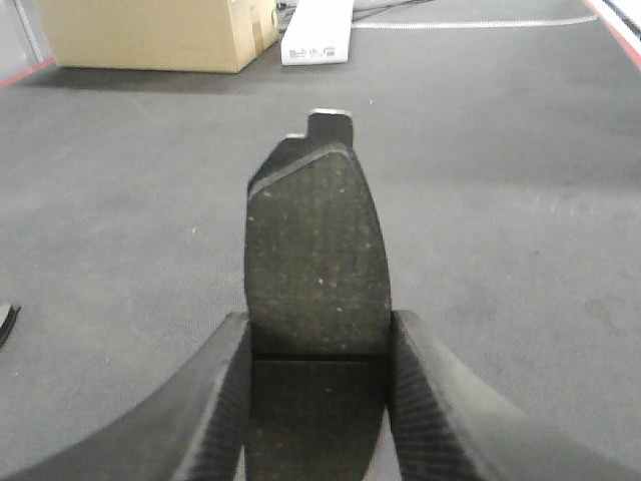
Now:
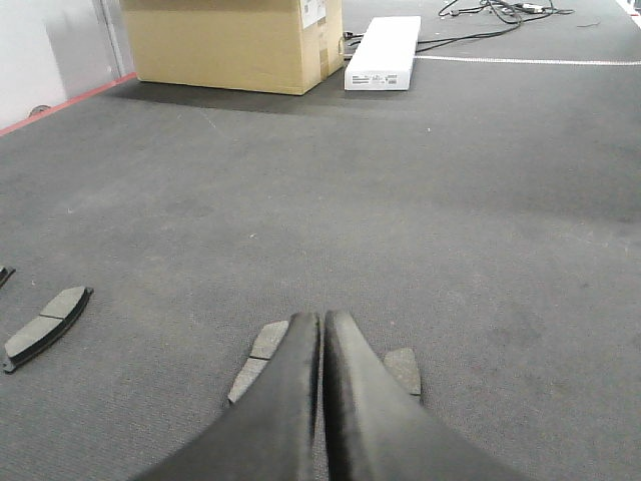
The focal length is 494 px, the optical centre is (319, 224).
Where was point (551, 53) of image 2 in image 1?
[486, 15]
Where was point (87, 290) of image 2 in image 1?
[13, 308]
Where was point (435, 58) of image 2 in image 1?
[371, 27]
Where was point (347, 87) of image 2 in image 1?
[284, 62]
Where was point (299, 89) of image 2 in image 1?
[234, 67]
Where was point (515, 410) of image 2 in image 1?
hidden
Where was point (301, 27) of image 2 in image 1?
[230, 0]
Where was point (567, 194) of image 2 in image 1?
[511, 161]
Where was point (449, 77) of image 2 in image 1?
[387, 46]
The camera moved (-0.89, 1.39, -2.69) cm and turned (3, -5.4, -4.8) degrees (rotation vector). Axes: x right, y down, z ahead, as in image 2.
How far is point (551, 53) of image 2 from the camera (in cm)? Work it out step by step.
Match in image 1: (486, 15)
Lens distortion: small
Corrected for the turn = (486, 15) rotated by (-3, 5.4, 4.8) degrees = (552, 54)
Disparity in x = 552 − 551 = 1 px, too small to triangulate
Estimated depth ≈ 124.8 cm
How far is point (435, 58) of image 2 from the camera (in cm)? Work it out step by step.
Match in image 1: (371, 27)
Lens distortion: small
Corrected for the turn = (371, 27) rotated by (-3, 5.4, 4.8) degrees = (432, 60)
Disparity in x = 432 − 435 = -3 px, too small to triangulate
Estimated depth ≈ 127.1 cm
